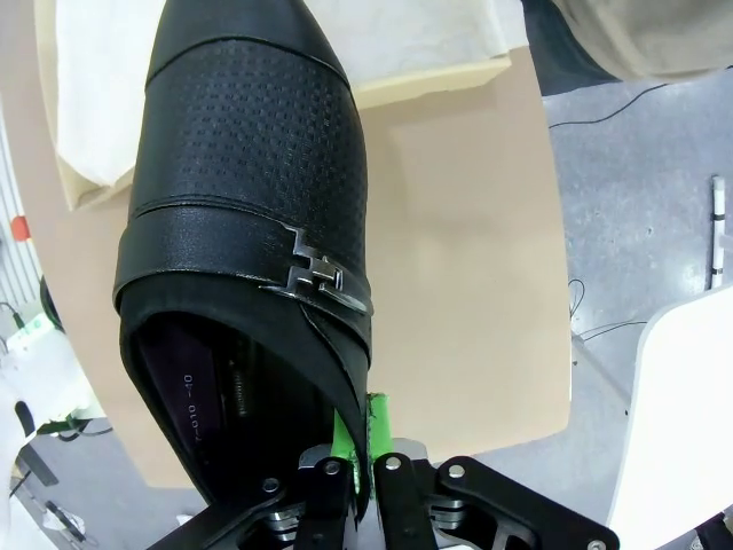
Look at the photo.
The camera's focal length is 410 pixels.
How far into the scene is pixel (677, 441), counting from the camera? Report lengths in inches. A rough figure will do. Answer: 19 inches
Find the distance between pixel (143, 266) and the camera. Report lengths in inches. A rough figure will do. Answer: 4 inches
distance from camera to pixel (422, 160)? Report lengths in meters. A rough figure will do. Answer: 0.37 meters
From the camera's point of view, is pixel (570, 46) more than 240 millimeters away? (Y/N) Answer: Y
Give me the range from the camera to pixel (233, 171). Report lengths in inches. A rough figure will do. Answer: 4 inches
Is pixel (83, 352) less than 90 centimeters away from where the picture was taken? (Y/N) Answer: Y
